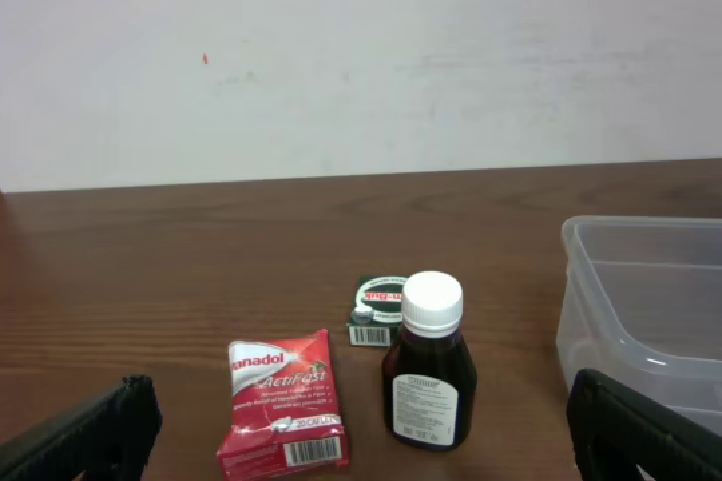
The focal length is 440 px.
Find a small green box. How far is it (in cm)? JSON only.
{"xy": [373, 322], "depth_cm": 32.5}
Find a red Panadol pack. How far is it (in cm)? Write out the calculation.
Pixel: (285, 438)
Endpoints: (233, 411), (336, 398)
Span in pixels = sqrt((336 - 233)^2 + (411 - 398)^2) = 104 px
True span: about 5.9 cm
Distance from the camera = focal length * true span / span in pixels = 440 * 5.9 / 104 = 25.0 cm
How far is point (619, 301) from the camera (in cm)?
31.6
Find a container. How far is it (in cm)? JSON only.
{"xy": [667, 318], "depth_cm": 32.2}
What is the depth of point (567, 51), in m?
0.528
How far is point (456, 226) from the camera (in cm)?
48.3
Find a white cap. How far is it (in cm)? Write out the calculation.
Pixel: (431, 289)
Endpoints: (431, 271), (431, 337)
Span in pixels = 337 - 271 = 66 px
True span: about 3.3 cm
Distance from the camera = focal length * true span / span in pixels = 440 * 3.3 / 66 = 22.0 cm
